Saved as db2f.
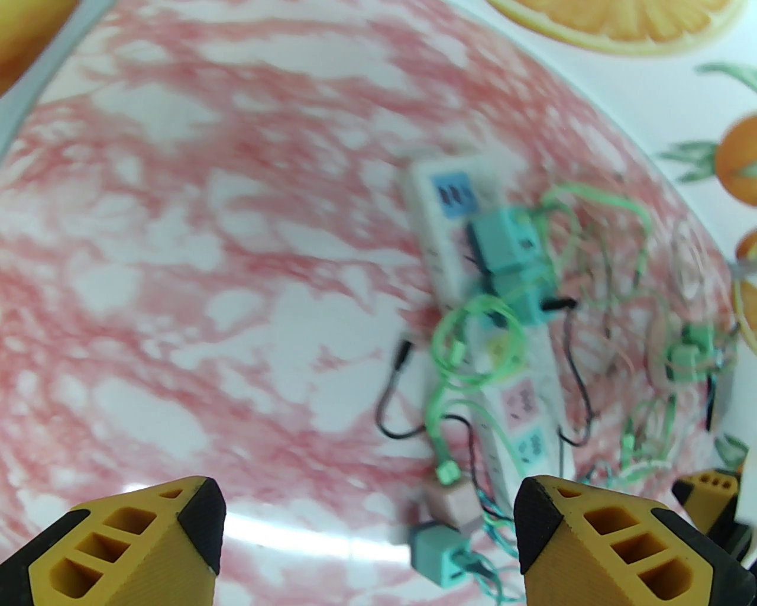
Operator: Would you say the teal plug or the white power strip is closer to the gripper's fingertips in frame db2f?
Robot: the teal plug
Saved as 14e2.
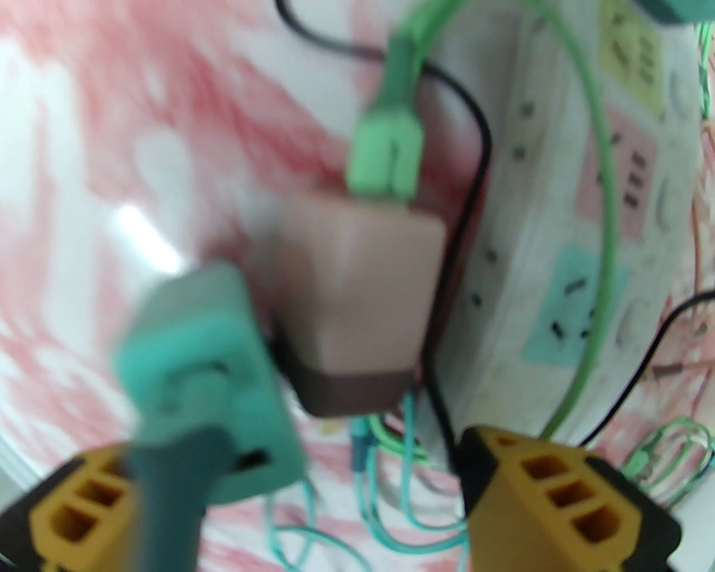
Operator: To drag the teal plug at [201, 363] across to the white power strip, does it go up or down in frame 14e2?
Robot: up
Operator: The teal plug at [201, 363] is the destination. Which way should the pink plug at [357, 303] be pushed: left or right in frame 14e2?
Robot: left
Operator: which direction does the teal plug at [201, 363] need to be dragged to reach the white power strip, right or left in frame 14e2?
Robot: right
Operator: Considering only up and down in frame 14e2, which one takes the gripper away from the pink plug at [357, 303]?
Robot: down
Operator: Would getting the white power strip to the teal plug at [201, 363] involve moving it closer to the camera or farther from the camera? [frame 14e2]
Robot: closer
